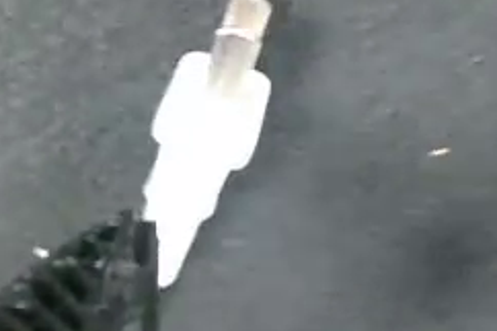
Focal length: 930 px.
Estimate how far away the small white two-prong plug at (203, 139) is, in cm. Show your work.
Real span ~ 1.7 cm
Opposite edges: (152, 122), (251, 155)
Span in pixels = sqrt((251 - 152)**2 + (155 - 122)**2) = 104 px
Depth = focal length * real span / span in pixels = 930 * 1.7 / 104 = 15.2 cm
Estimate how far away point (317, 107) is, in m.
0.15
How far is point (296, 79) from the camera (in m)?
0.15
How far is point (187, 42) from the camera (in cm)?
14.9
